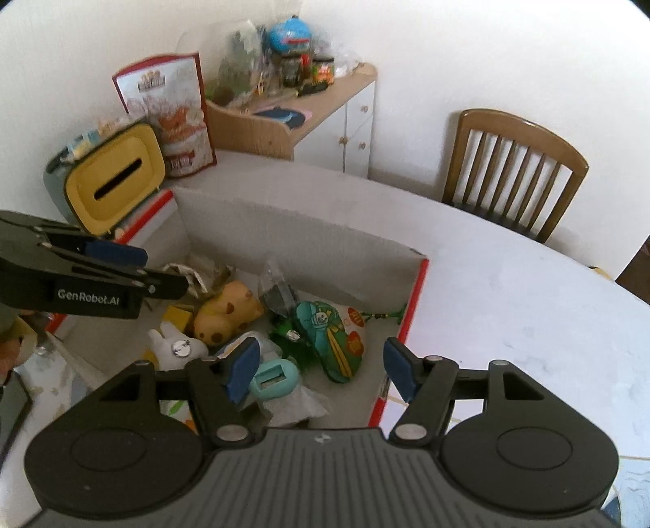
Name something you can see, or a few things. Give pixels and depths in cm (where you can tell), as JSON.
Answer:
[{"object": "silver snack pouch", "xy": [191, 276]}, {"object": "yellow plush toy", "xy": [228, 313], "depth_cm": 27.5}, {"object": "yellow tissue box", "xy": [116, 179], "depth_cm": 37.1}, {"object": "cluttered side cabinet", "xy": [293, 105], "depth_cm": 63.8}]

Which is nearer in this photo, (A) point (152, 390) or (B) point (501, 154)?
(A) point (152, 390)

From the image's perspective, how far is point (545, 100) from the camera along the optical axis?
2.123 ft

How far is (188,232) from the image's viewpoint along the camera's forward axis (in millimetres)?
343

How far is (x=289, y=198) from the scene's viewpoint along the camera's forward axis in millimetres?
450

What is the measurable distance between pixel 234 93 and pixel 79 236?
60.2 centimetres

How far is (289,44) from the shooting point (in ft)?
2.413

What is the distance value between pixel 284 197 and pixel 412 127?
2.445ft

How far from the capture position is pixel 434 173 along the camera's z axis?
104.9 cm

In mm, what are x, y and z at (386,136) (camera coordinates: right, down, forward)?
(239, -496, 1028)

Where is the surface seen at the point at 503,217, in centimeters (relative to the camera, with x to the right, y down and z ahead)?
(63.8, -18.8, 91.6)

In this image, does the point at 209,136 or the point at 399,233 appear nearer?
the point at 399,233

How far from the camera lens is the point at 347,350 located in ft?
0.850

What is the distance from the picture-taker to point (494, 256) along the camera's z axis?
37.4 cm

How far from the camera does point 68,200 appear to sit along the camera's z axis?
0.994 feet

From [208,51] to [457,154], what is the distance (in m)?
0.751

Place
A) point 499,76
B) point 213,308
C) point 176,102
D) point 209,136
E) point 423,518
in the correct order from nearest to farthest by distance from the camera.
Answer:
point 423,518, point 213,308, point 176,102, point 209,136, point 499,76

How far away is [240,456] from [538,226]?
3.749 feet
